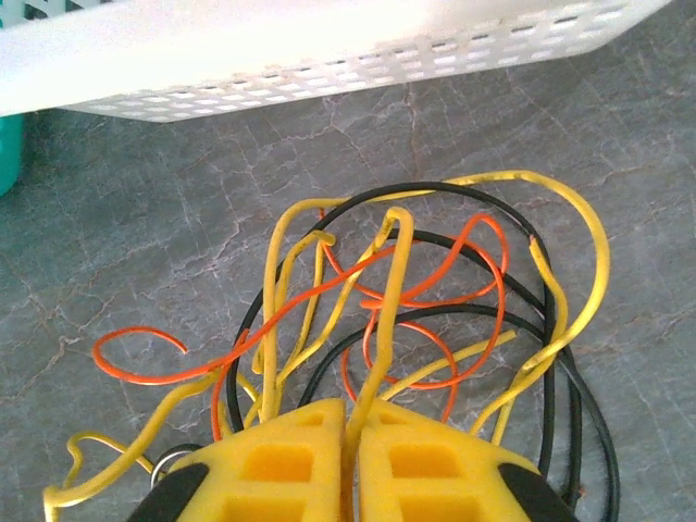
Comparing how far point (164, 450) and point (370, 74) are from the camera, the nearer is point (370, 74).
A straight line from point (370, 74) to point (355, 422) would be 114 mm long.
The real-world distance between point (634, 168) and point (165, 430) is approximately 213 mm.
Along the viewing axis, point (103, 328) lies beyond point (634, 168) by 49 mm.
